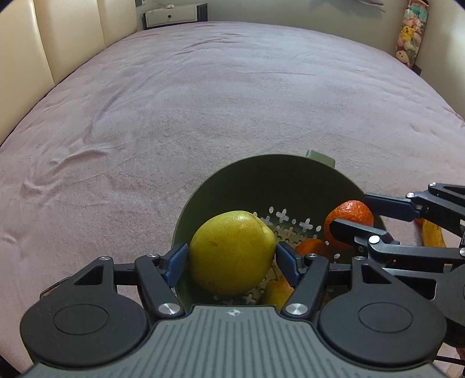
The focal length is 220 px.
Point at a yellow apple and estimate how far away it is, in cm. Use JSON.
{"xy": [231, 253], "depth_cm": 12.9}
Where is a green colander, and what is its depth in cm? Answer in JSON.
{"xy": [261, 180], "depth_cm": 23.1}
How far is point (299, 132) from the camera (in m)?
0.369
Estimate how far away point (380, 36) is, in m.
1.424
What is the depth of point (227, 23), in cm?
105.9
